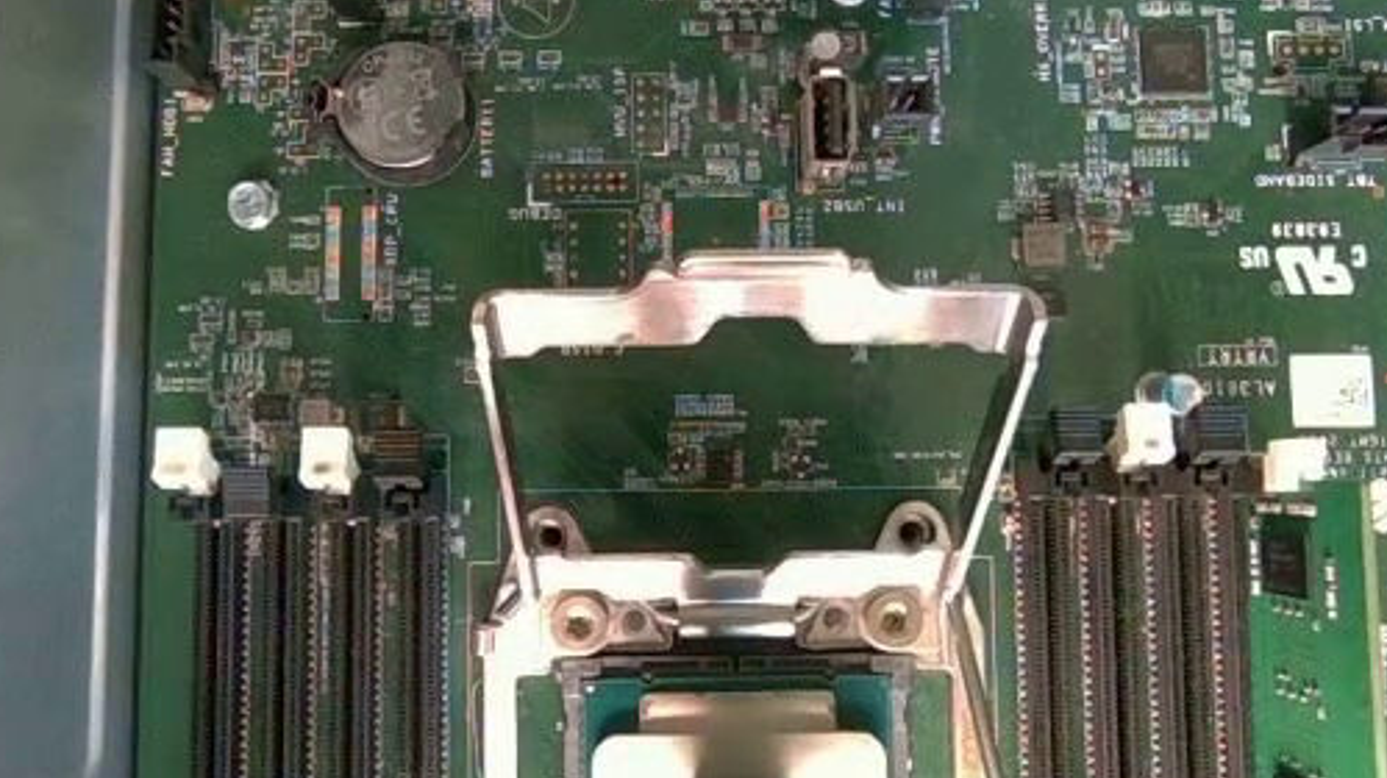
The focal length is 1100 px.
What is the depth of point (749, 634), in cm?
16.2
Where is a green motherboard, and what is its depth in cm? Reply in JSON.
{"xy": [1249, 179], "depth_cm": 17.3}
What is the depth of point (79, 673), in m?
0.15
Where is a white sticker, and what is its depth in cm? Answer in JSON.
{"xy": [1330, 382], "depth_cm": 17.1}
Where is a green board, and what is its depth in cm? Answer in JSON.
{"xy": [1127, 81], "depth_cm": 17.5}
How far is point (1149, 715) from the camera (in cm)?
16.3
